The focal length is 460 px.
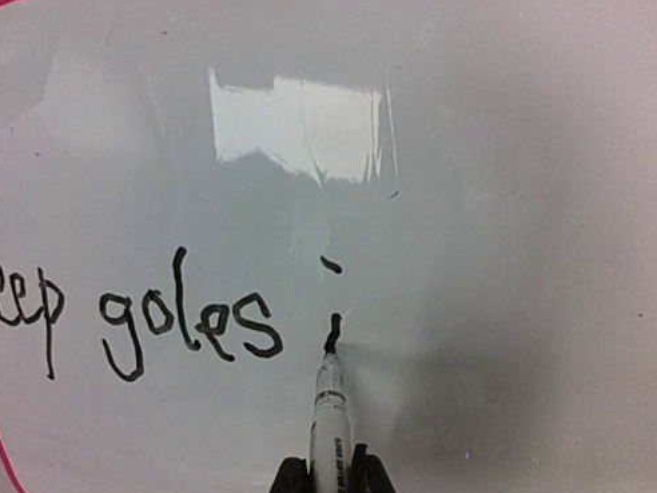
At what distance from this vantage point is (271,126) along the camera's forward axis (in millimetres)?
132

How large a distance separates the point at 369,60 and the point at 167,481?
0.613 ft

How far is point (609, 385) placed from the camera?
0.134m

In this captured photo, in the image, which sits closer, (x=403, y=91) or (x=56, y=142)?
(x=403, y=91)

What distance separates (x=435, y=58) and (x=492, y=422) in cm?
11.9

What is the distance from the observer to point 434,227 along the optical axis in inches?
5.19

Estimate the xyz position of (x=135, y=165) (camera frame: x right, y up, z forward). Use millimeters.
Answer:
(-64, 27, 143)

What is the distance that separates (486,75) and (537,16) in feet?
0.079

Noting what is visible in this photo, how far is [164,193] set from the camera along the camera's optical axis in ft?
0.471

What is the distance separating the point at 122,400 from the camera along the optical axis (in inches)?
6.72

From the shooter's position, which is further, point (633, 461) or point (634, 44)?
point (633, 461)

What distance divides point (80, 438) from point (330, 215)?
161mm

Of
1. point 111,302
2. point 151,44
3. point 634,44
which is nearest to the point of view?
point 634,44

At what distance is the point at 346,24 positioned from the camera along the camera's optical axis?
0.121 meters

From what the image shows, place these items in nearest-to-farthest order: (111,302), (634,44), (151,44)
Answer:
(634,44) → (151,44) → (111,302)

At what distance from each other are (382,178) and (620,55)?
3.23 inches

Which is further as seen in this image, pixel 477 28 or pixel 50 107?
pixel 50 107

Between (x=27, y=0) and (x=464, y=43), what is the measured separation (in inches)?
6.26

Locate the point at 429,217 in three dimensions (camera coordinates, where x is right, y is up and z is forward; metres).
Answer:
(0.029, 0.009, 0.131)

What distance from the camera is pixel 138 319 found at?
15.8cm

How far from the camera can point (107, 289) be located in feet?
0.516

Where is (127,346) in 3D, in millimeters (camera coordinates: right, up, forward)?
(-77, -38, 163)

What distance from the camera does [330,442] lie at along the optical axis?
3.84 inches
